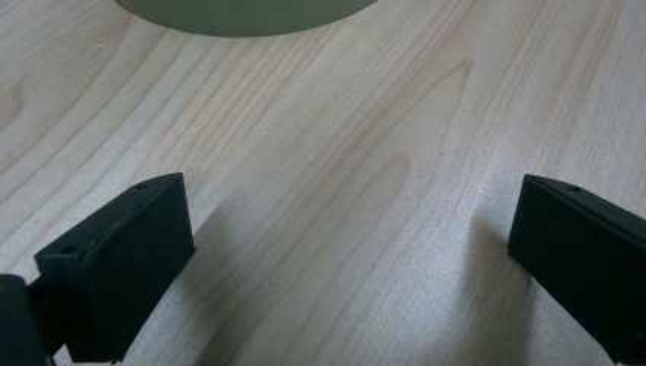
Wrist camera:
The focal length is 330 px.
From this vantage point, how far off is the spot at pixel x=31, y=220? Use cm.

About 9.9cm

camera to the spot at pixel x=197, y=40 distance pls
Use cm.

About 12.8cm

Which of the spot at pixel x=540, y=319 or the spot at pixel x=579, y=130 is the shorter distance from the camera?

The spot at pixel x=540, y=319

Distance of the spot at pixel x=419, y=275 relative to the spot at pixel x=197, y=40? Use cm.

About 11.7cm

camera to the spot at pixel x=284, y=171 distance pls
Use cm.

About 10.5cm

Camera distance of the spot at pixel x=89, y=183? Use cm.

About 10.4cm

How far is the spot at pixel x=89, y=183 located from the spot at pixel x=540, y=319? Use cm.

About 13.8cm

